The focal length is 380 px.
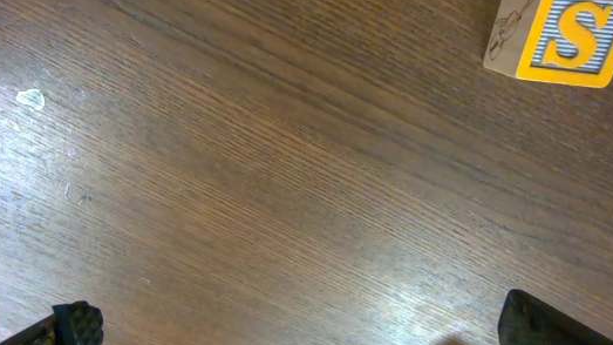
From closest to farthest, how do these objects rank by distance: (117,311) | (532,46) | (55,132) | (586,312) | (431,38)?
1. (532,46)
2. (431,38)
3. (55,132)
4. (586,312)
5. (117,311)

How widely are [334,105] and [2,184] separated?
181 mm

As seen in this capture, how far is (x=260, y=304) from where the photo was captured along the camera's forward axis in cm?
21.4

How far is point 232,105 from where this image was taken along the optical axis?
17.1 centimetres

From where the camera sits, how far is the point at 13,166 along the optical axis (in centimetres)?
19.0

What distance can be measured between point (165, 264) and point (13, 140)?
100 mm

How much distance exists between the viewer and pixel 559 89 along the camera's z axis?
160mm

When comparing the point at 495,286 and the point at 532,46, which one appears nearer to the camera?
the point at 532,46

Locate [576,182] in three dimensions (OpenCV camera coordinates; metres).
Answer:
(0.121, 0.005, 0.175)

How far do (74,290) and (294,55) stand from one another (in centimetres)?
19.1

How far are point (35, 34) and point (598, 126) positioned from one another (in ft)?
0.807

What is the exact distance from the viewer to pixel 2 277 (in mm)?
221

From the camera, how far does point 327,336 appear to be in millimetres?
220

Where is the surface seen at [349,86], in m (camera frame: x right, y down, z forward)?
(0.018, -0.037, 0.165)

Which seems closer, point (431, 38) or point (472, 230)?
point (431, 38)

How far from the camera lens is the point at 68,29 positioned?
0.532 feet

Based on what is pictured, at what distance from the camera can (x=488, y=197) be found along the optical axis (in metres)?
0.180

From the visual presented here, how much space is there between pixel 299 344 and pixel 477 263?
4.38 inches

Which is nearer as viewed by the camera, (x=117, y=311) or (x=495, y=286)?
(x=495, y=286)

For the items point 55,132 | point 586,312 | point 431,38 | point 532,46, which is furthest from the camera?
point 586,312

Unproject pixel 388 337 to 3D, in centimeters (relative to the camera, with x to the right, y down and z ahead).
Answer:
(4.7, 9.5, 21.7)

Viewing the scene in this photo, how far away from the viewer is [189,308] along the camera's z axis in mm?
219

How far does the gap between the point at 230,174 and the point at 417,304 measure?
0.402 feet
